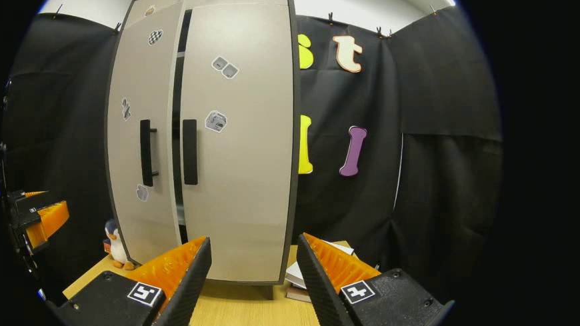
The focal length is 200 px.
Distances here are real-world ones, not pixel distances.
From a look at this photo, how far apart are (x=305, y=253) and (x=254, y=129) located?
0.310 m

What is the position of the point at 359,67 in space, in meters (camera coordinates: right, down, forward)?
(0.430, -0.610, 0.970)

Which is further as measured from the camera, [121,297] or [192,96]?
[192,96]

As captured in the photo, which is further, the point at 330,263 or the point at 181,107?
the point at 181,107

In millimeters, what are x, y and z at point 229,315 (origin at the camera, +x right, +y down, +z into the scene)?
(-137, 495, 385)

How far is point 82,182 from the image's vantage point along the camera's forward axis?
51.0cm

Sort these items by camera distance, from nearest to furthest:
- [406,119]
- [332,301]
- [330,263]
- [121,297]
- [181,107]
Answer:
[121,297] < [332,301] < [330,263] < [181,107] < [406,119]

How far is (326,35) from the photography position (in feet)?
2.955

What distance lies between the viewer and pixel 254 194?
41.0 cm

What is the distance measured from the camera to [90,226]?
1.745ft

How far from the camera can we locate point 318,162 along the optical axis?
1010 mm

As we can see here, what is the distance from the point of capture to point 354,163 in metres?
1.058

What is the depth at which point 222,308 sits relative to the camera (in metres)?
0.412

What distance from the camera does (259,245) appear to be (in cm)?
43.2

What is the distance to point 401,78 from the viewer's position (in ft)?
3.274

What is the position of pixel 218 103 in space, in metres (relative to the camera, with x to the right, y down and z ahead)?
(-0.133, -0.134, 0.358)

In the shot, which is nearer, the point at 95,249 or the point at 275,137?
the point at 275,137

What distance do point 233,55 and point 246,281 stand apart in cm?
62.9

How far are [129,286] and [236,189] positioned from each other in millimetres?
352

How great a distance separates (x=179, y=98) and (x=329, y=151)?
79.4 centimetres

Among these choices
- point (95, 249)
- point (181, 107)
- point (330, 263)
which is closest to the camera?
point (330, 263)

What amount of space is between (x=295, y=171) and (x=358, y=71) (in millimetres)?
909

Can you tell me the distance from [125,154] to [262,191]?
0.344m
